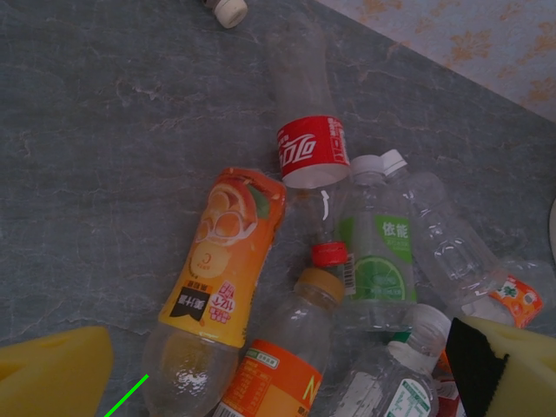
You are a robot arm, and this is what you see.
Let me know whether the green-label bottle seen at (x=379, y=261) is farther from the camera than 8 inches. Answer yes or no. Yes
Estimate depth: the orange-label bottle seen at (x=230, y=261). Roughly 9.2 inches
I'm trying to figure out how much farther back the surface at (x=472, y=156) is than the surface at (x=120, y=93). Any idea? Roughly 5.4 inches
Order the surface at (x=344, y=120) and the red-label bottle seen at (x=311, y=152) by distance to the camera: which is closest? The red-label bottle seen at (x=311, y=152)
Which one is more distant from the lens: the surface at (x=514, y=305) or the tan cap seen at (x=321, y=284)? The surface at (x=514, y=305)
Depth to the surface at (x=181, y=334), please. Roughly 8.3 inches
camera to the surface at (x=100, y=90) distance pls Roughly 11.8 inches
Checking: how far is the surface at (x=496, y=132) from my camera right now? Roughly 18.7 inches
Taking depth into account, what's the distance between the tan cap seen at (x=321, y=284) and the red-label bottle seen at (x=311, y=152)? Roughly 4.3 inches
